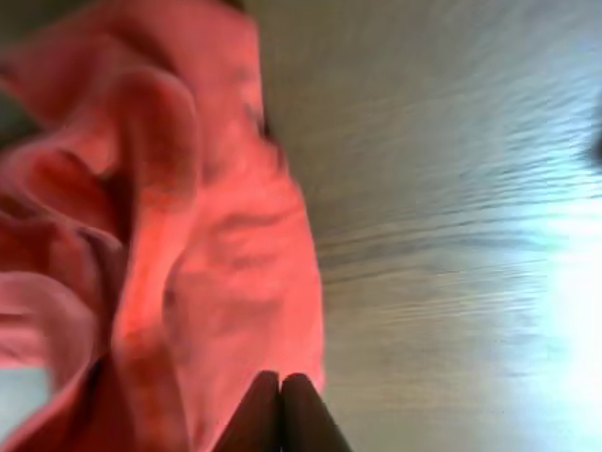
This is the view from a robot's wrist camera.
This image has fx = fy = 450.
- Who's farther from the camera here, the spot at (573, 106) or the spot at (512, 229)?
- the spot at (512, 229)
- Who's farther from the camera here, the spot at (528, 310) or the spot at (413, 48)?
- the spot at (528, 310)
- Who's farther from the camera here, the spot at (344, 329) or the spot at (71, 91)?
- the spot at (344, 329)
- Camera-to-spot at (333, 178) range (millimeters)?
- ~160 mm
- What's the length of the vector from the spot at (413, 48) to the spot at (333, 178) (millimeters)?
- ~50 mm
